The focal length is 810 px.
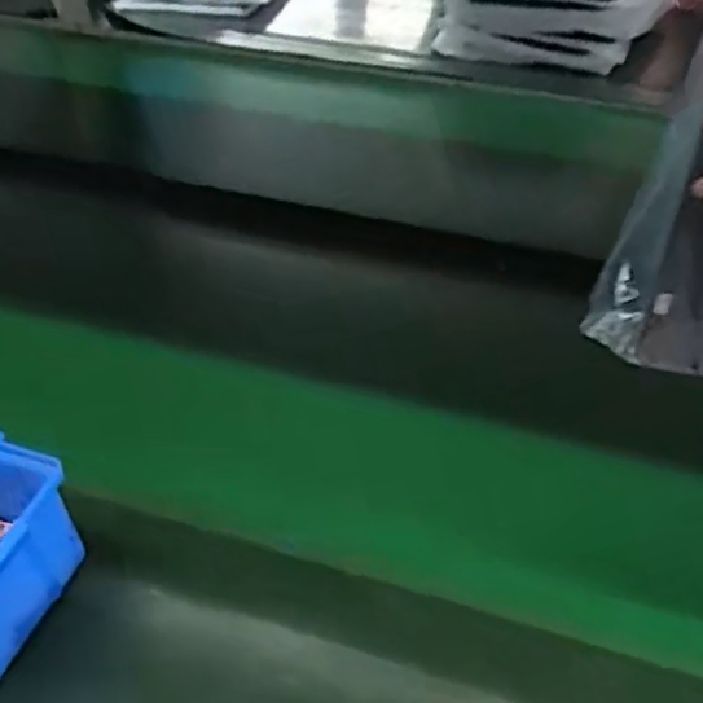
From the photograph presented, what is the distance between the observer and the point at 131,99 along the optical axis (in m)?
0.88

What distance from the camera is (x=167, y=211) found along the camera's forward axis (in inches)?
27.37

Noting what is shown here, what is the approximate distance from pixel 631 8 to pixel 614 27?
0.074ft

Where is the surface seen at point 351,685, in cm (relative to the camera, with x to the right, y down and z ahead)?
(0.0, 14.5, 33.0)

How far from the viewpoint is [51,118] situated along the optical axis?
0.96 meters

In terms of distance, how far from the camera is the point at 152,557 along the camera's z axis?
1.303 ft

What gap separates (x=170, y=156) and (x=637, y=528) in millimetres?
709

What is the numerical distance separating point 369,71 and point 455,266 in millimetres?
397

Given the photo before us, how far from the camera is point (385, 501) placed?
0.42 meters

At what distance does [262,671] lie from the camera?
33.5 centimetres

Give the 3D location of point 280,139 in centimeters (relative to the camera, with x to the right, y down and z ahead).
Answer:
(-7.4, -21.1, 90.8)

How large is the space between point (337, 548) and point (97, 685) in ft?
0.43

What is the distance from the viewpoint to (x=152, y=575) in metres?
0.39

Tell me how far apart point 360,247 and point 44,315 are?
0.24m

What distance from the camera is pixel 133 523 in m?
0.41

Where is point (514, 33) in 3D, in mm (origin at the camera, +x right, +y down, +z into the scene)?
(179, -336, 975)

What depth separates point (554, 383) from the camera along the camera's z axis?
588mm
